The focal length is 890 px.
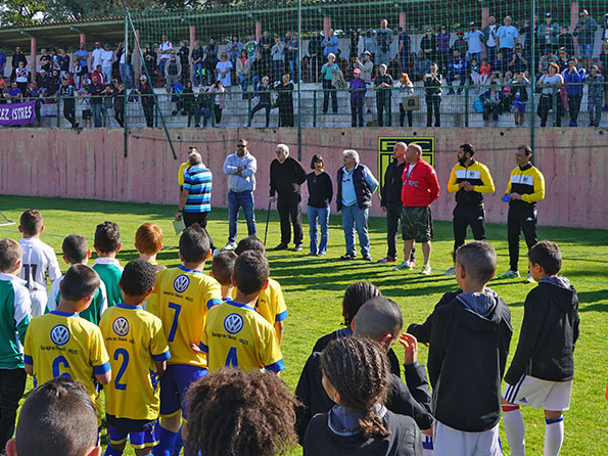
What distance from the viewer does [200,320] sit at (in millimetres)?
5289

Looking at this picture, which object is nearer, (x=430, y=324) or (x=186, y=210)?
(x=430, y=324)

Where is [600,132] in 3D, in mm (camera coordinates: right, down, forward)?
(6195, -2017, 19308)

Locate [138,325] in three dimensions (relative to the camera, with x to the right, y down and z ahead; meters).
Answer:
(-0.89, 0.52, 4.70)

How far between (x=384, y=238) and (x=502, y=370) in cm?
1191

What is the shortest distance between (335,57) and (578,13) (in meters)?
5.92

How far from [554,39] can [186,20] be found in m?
10.6

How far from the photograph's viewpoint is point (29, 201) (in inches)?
1002

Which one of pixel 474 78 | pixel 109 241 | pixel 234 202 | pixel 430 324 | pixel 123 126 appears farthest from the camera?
pixel 123 126

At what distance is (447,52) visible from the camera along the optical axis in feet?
73.9

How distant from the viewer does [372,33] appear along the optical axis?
23.7 meters

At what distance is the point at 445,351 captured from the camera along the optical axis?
172 inches

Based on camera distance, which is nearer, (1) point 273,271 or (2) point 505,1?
(1) point 273,271

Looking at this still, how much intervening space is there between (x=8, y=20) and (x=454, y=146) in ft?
130

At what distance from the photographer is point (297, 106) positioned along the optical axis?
2233 centimetres

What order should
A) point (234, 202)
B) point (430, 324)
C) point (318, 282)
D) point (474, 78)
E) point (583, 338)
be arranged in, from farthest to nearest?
point (474, 78), point (234, 202), point (318, 282), point (583, 338), point (430, 324)

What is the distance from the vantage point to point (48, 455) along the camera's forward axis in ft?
8.06

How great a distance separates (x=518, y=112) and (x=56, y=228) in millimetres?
10384

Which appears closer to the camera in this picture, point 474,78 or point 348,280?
point 348,280

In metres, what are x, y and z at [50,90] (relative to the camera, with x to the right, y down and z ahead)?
(-8.68, -4.72, 29.68)

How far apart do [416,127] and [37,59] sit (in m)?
18.2

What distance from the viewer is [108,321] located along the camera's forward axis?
474cm

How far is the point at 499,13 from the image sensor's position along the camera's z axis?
891 inches
